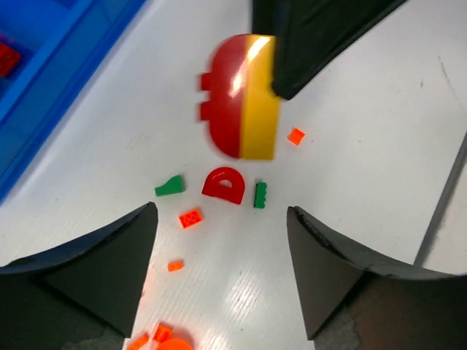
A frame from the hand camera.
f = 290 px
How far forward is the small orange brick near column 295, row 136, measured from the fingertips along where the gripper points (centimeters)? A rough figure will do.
20
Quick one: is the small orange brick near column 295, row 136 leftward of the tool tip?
no
